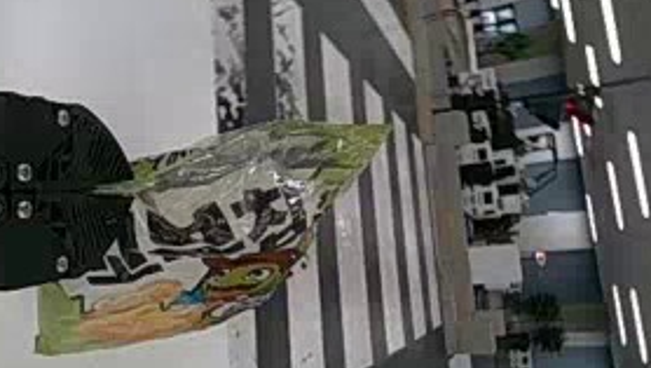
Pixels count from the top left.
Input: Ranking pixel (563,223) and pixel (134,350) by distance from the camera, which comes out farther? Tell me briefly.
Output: Looking at pixel (563,223) and pixel (134,350), the one further back is pixel (563,223).
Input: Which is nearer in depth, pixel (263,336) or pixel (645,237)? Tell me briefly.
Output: Checking pixel (263,336) against pixel (645,237), the one with less depth is pixel (263,336).
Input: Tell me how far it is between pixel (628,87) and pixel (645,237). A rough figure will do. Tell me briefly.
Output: As the crow flies, pixel (628,87) to pixel (645,237) is 7 ft.
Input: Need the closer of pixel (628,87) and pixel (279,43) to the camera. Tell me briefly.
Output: Looking at pixel (628,87) and pixel (279,43), the camera sits closer to pixel (279,43).
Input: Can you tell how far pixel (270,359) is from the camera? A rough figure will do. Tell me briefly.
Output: Measured from the camera, pixel (270,359) is 7 ft away.
